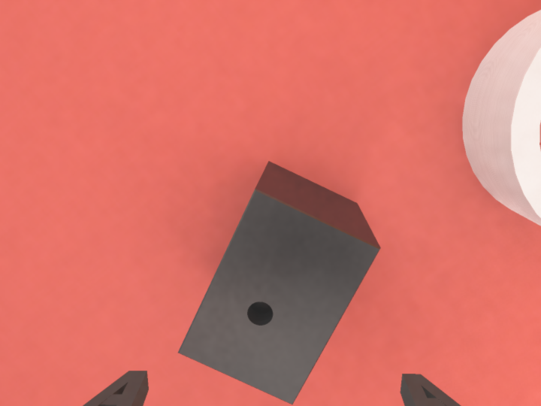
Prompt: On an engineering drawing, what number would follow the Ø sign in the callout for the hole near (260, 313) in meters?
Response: 0.009 meters

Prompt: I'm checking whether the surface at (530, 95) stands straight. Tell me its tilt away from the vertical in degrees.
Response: 90 deg

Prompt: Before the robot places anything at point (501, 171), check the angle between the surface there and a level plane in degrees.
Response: 90 deg

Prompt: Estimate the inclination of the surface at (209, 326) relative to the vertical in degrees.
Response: 90 deg

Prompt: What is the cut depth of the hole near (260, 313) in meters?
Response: 0.009 meters

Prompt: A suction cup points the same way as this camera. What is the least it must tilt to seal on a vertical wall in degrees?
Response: 76 deg

